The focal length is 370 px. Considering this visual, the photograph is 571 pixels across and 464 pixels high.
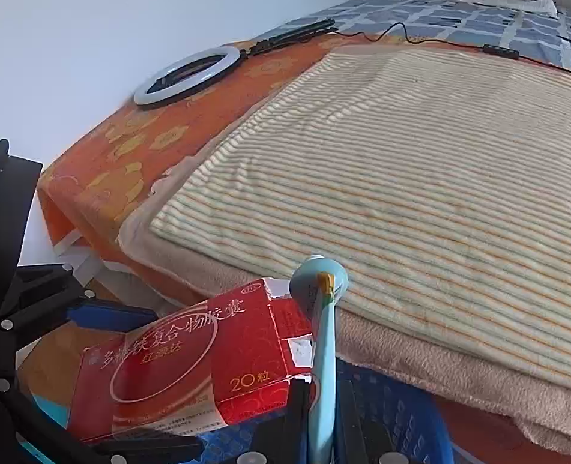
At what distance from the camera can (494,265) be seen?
9.10 inches

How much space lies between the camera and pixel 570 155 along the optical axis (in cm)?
29.2

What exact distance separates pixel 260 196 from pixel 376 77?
0.27m

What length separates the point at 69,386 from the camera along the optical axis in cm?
65.9

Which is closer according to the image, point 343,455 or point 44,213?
point 343,455

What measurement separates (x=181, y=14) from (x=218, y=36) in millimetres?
149

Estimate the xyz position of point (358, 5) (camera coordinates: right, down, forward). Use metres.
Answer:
(0.251, -0.878, 1.202)

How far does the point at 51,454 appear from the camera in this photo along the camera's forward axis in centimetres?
10.9

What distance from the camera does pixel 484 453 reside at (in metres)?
0.25

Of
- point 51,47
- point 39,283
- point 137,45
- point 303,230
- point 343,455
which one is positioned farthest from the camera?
point 137,45

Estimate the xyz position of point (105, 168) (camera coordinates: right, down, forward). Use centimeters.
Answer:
(-30.1, -11.6, 56.6)

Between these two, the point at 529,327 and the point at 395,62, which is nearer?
the point at 529,327

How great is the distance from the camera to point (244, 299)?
0.655ft

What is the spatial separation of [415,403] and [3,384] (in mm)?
261

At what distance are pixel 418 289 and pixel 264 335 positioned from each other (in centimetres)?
11.7

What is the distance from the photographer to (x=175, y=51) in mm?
898

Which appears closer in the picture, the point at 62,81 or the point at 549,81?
the point at 549,81

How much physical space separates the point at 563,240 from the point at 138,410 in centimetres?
30.8

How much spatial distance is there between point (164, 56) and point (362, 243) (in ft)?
2.85

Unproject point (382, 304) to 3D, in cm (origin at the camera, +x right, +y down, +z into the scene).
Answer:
(6.3, 4.7, 23.3)

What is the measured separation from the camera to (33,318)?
0.16 meters

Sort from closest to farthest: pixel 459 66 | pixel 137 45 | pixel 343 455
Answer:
pixel 343 455 → pixel 459 66 → pixel 137 45

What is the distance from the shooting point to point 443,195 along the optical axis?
11.32 inches
